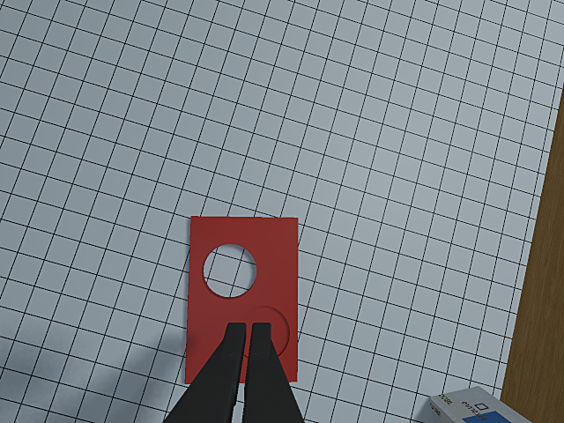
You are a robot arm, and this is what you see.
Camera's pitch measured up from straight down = 6 degrees
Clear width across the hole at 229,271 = 0.04 m
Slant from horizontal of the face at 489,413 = 90 degrees
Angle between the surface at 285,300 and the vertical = 90 degrees
